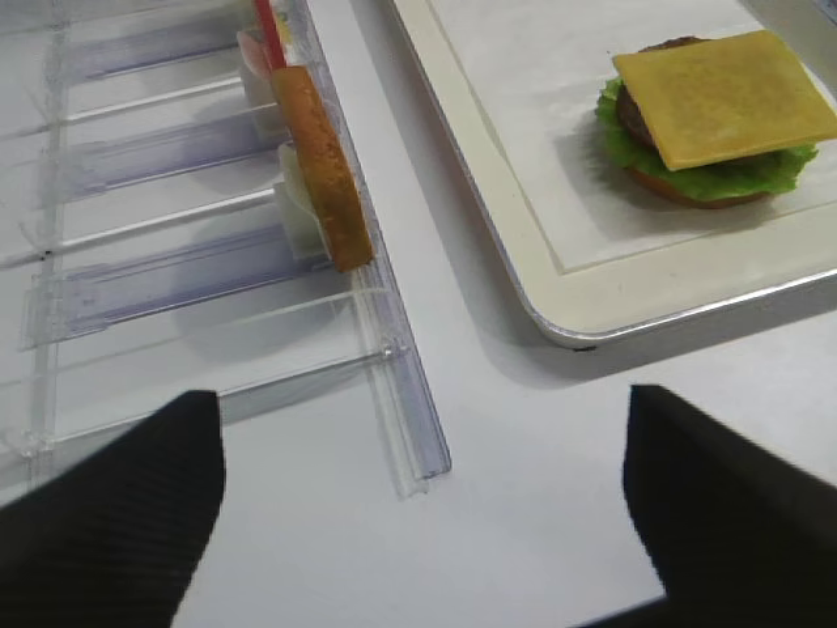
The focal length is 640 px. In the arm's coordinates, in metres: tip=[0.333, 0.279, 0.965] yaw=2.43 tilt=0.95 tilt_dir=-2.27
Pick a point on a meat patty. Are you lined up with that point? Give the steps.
Meat patty: pixel (634, 117)
Going straight down, the gripper lands at: (432, 578)
Error right in the picture ~ 0.114 m
Error up in the picture ~ 0.218 m
Picture right, in the arm's axes = (cos(yaw), sin(yaw)) = (cos(2.43), sin(2.43)) = (-0.757, 0.653)
Picture up, in the arm's axes = (-sin(yaw), cos(yaw)) = (-0.653, -0.757)
Move = error right * picture right + error up * picture up = 0.114 * (-0.757, 0.653) + 0.218 * (-0.653, -0.757) = (-0.229, -0.091) m
Target = tip + move = (0.333, 0.279) + (-0.229, -0.091) = (0.104, 0.188) m
Distance to move = sqrt((-0.229)**2 + (-0.091)**2) = 0.246 m
Lined up (within 0.02 m)? 0.246 >= 0.02, so no
